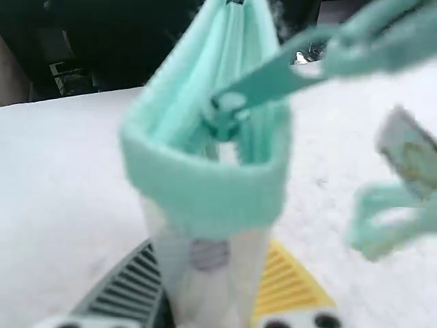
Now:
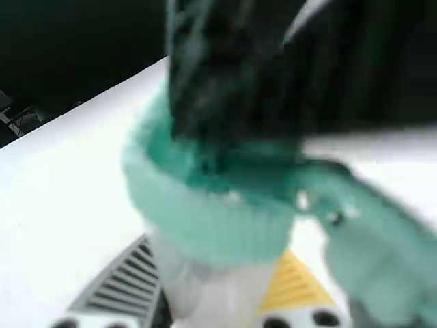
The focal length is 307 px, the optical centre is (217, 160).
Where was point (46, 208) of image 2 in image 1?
[77, 154]
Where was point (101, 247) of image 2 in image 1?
[119, 214]
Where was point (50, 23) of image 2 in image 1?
out of view
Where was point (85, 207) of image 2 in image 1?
[115, 169]
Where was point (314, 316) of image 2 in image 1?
on the gripper
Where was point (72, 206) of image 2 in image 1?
[102, 163]
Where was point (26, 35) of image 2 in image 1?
out of view
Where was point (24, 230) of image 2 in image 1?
[49, 167]
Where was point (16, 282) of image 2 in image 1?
[24, 214]
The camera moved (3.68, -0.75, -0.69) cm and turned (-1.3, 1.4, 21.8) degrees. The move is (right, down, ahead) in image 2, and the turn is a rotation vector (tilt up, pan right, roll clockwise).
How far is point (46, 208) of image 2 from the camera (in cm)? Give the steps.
In image 1: (77, 154)
Lens distortion: small
With the camera's turn undone = (77, 154) rotated by (1.3, -1.4, -21.8) degrees = (75, 201)
Disparity in x = 75 - 46 = 29 px
Pixels from centre = 75 - 217 = -142 px
Depth = (focal length × move right - pixels from centre × move ahead) / disparity = (307 × 3.68 - (-142) × (-0.69)) / 29 = (1129.76 - 97.98) / 29 = 1031.78 / 29 = 35.6 cm
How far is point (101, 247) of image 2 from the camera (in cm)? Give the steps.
In image 1: (119, 214)
Lens distortion: small
With the camera's turn undone = (119, 214) rotated by (1.3, -1.4, -21.8) degrees = (137, 241)
Disparity in x = 137 - 101 = 36 px
Pixels from centre = 137 - 217 = -80 px
Depth = (focal length × move right - pixels from centre × move ahead) / disparity = (307 × 3.68 - (-80) × (-0.69)) / 36 = (1129.76 - 55.2) / 36 = 1074.56 / 36 = 29.8 cm
